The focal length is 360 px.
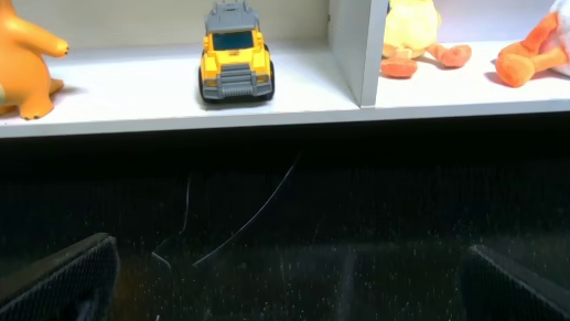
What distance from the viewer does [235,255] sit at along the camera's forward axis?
0.29 m

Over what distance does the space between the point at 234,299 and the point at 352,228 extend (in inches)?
4.60

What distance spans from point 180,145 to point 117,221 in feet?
0.43

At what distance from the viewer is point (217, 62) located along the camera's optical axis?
0.27 metres

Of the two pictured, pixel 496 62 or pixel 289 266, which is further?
pixel 496 62

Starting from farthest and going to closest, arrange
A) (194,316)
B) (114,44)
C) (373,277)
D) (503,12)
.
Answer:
(114,44) > (503,12) > (373,277) > (194,316)

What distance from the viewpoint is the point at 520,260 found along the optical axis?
281mm

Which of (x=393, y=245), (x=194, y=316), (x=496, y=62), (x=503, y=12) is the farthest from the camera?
(x=503, y=12)

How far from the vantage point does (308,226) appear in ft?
1.03

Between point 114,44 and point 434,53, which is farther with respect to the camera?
point 114,44

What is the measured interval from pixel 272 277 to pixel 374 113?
6.02 inches

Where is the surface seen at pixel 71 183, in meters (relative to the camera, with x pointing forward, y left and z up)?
(0.372, 0.229, -0.025)

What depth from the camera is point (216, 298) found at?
0.26 meters

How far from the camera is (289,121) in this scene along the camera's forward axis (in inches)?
11.55

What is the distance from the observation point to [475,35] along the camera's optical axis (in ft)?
1.34

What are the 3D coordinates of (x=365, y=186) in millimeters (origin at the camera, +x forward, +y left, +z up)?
(358, -79, -26)

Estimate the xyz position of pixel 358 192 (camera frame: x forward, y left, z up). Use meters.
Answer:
(0.351, -0.071, -0.031)

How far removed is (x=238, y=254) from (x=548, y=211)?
27.4 centimetres

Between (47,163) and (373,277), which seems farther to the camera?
(47,163)

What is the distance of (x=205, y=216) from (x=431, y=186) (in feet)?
0.72

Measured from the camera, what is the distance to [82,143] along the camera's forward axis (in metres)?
0.44

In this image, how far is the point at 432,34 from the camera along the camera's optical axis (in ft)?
1.15

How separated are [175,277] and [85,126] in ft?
0.47
